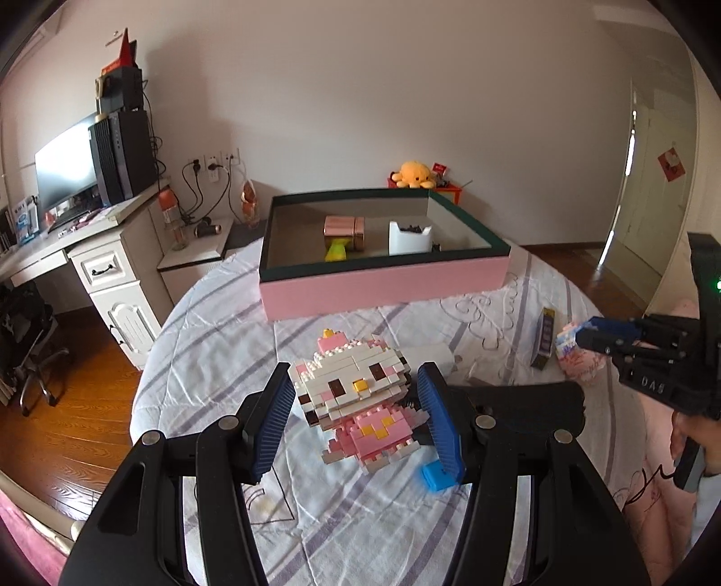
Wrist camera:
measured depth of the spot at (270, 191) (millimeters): 1239
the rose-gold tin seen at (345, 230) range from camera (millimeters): 349
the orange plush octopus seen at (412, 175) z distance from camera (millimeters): 1167
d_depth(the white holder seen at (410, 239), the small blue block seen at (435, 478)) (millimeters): 166
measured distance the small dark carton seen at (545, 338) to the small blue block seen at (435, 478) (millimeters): 172
